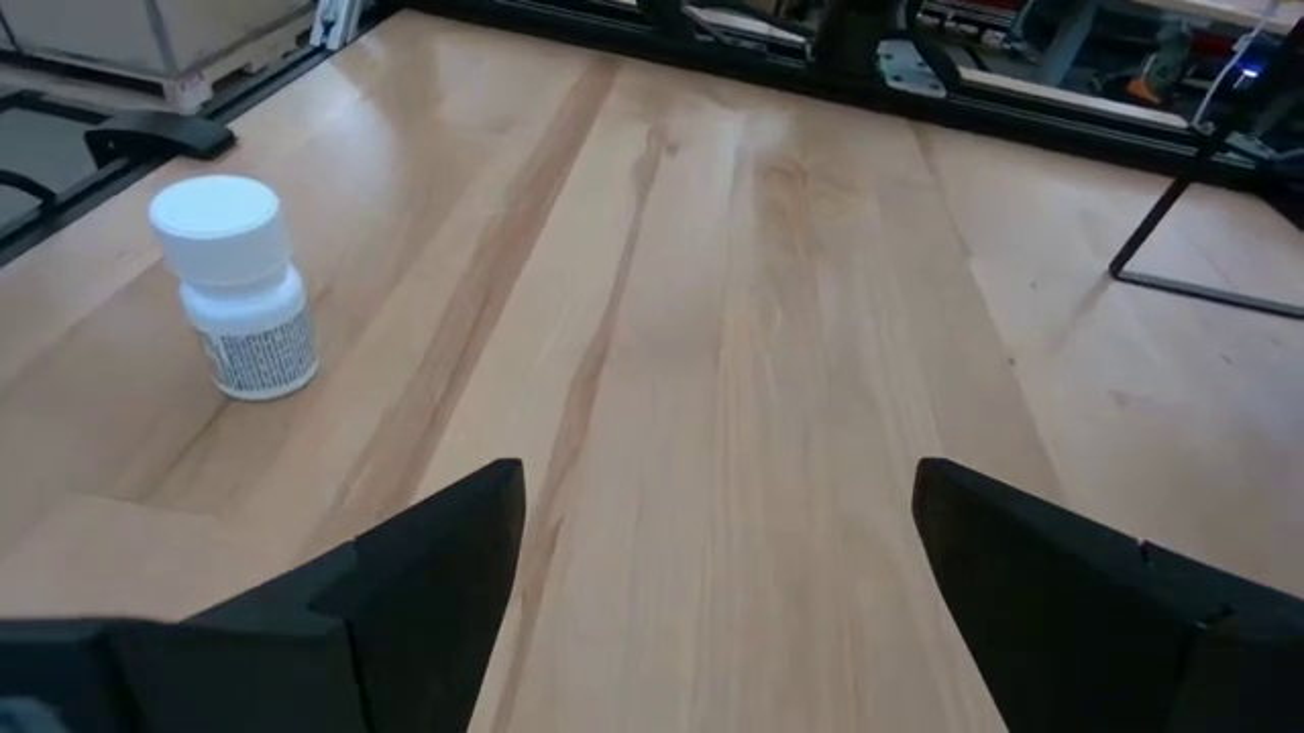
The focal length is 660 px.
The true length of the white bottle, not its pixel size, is 7 centimeters.
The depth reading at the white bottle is 19 centimeters.
